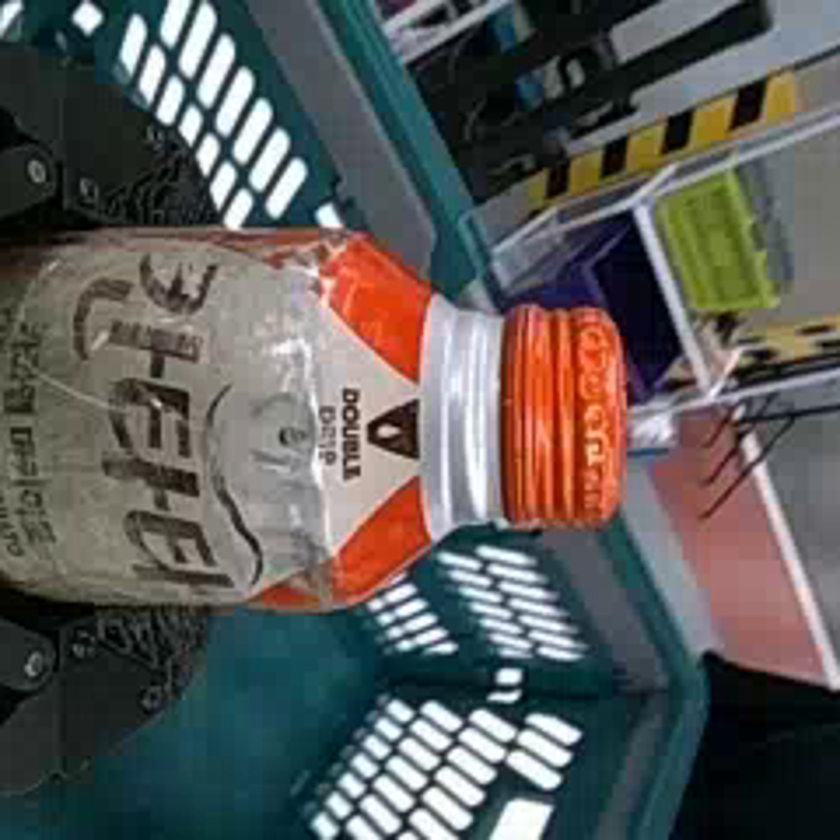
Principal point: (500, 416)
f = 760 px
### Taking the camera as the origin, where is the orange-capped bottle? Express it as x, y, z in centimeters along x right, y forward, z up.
-4.6, 11.6, 0.0

